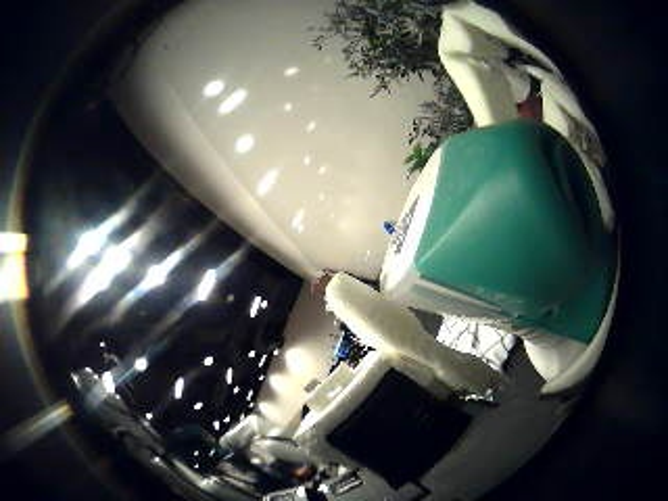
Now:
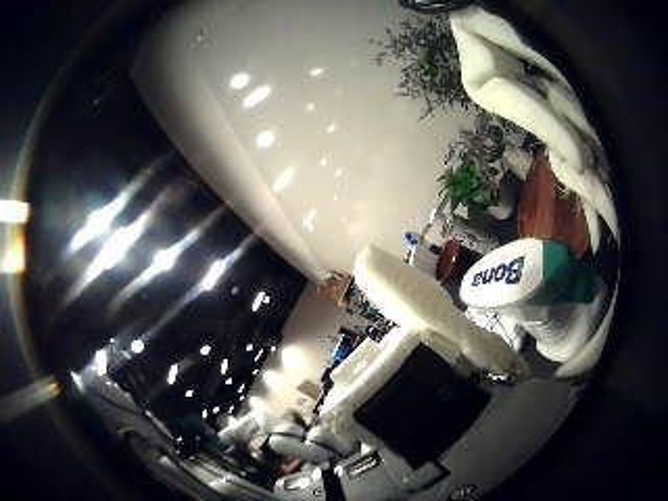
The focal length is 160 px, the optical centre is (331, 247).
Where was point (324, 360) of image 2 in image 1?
[328, 357]
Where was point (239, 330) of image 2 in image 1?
[239, 337]
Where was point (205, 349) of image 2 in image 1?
[208, 360]
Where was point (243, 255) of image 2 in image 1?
[234, 264]
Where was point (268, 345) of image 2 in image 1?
[270, 349]
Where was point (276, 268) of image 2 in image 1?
[270, 272]
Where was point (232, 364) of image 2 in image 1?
[237, 372]
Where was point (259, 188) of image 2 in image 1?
[242, 193]
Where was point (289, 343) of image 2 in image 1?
[291, 345]
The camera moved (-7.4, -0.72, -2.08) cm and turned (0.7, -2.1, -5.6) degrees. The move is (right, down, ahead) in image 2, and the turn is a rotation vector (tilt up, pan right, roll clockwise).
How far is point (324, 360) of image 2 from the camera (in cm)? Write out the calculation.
In image 1: (328, 357)
Lens distortion: too large to triangulate
Depth by eye ≈ 482.9 cm
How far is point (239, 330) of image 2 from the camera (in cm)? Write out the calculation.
In image 1: (239, 337)
Lens distortion: too large to triangulate
Depth by eye ≈ 400.0 cm
